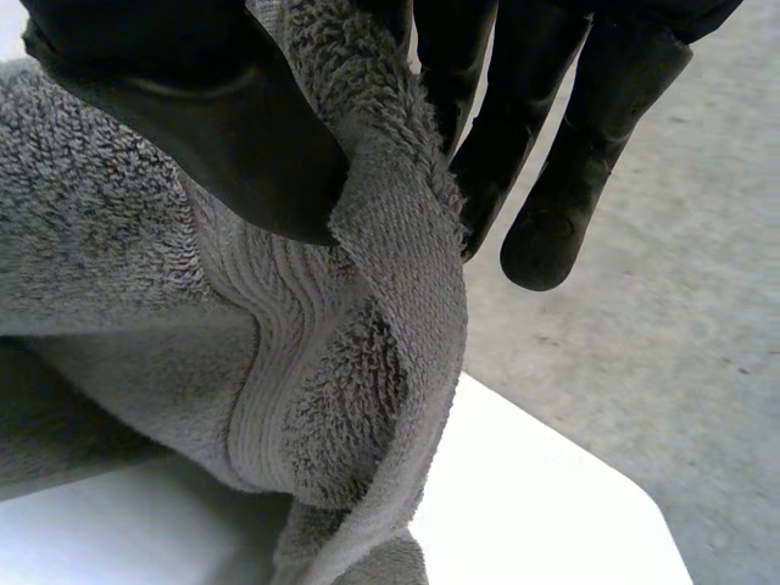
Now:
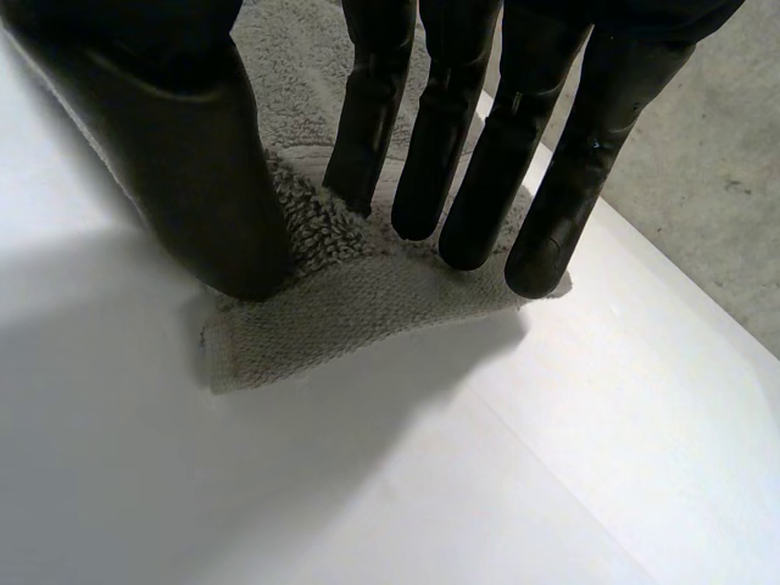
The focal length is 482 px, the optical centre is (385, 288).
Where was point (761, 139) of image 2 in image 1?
[550, 305]
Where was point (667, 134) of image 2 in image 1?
[486, 309]
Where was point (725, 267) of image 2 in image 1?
[560, 405]
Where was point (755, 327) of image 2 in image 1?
[597, 450]
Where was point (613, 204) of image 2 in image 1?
[462, 368]
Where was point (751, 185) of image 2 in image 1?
[556, 339]
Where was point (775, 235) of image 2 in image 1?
[585, 374]
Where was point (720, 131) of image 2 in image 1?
[522, 302]
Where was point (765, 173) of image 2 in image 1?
[562, 329]
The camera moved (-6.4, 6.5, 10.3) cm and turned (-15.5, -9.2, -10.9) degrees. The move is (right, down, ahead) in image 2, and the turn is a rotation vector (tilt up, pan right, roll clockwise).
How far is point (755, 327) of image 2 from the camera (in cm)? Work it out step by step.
Match in image 1: (597, 450)
Lens distortion: small
Without the rotation = (597, 450) rotated by (15.5, 9.2, 10.9) degrees = (655, 366)
Disparity in x = 655 - 755 = -100 px
Pixels from centre = 655 - 385 = 270 px
Depth = (focal length * move right - pixels from centre * move ahead) / disparity = (482 * (-6.4) - 270 * 10.3) / (-100) = (-3084.8 - 2781) / (-100) = -5865.8 / (-100) = 58.7 cm
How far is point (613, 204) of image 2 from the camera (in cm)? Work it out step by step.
Match in image 1: (462, 368)
Lens distortion: small
Without the rotation = (462, 368) rotated by (15.5, 9.2, 10.9) degrees = (538, 259)
Disparity in x = 538 - 613 = -75 px
Pixels from centre = 538 - 385 = 153 px
Depth = (focal length * move right - pixels from centre * move ahead) / disparity = (482 * (-6.4) - 153 * 10.3) / (-75) = (-3084.8 - 1575.9) / (-75) = -4660.7 / (-75) = 62.1 cm
